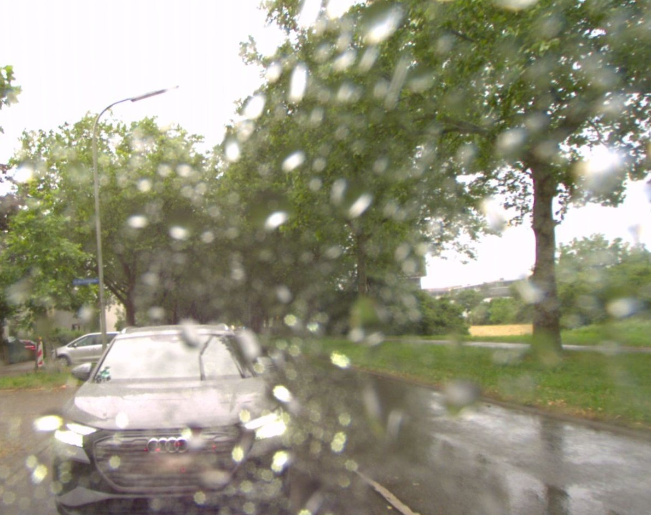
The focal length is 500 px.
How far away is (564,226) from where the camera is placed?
46.7ft

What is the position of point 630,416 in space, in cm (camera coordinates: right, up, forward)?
(414, -231, 812)

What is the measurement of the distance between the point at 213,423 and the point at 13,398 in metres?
11.5

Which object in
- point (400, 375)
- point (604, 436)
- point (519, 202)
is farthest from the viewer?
point (519, 202)

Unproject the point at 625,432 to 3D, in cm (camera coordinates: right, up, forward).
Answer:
(383, -239, 760)

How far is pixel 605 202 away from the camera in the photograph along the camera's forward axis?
21.0m

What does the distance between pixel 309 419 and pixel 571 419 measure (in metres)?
3.91

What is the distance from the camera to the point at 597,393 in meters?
9.96

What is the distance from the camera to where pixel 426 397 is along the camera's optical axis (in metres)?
13.1

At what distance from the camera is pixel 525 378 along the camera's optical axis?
1213 cm

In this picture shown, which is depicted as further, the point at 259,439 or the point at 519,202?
the point at 519,202

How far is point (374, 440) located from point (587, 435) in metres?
2.92

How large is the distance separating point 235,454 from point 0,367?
26.1 meters

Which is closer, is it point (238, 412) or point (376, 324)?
point (238, 412)

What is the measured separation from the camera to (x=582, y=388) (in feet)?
34.8

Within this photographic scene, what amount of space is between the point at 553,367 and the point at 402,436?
7.47 m

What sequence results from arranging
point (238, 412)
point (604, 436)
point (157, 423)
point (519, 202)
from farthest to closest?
point (519, 202) > point (604, 436) > point (238, 412) > point (157, 423)

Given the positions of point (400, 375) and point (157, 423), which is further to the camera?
point (400, 375)

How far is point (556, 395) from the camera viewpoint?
1025 centimetres

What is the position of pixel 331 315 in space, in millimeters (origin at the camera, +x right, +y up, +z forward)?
(167, -7419, 64728)

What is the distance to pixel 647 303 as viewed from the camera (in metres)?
50.9

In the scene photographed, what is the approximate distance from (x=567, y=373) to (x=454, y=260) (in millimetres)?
19742

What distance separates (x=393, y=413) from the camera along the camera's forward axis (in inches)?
371
